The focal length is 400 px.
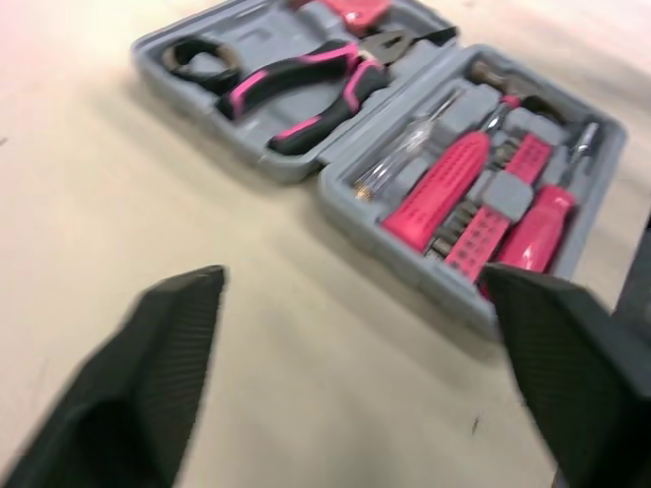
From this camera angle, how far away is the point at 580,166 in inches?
9.43

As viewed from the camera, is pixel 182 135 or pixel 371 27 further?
pixel 371 27

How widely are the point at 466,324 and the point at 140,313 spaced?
0.148 meters

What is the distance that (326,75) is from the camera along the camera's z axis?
241 millimetres

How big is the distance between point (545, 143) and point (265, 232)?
179mm

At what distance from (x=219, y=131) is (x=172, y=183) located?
35mm

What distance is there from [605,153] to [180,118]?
0.257 metres

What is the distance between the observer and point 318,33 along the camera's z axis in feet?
0.866

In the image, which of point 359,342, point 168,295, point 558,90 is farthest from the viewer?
point 558,90

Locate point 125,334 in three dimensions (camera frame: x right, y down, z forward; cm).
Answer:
(-3.2, 1.5, 6.5)

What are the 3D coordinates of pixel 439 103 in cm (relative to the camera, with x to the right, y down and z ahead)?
(7.3, -8.8, 24.8)

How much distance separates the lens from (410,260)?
0.173 m

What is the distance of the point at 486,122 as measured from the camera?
0.805ft

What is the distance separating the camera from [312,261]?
18.9 centimetres

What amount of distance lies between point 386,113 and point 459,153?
1.82 inches

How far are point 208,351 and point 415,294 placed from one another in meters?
0.120

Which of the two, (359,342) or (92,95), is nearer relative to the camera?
(359,342)

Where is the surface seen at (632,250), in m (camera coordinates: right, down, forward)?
(0.188, 0.004, 0.237)

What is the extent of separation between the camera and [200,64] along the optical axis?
22.2cm

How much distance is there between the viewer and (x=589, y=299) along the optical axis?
7.0 centimetres

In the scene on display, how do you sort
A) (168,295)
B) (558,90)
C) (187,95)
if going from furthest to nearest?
(558,90) → (187,95) → (168,295)

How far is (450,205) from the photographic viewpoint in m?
0.200

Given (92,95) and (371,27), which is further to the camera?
(371,27)
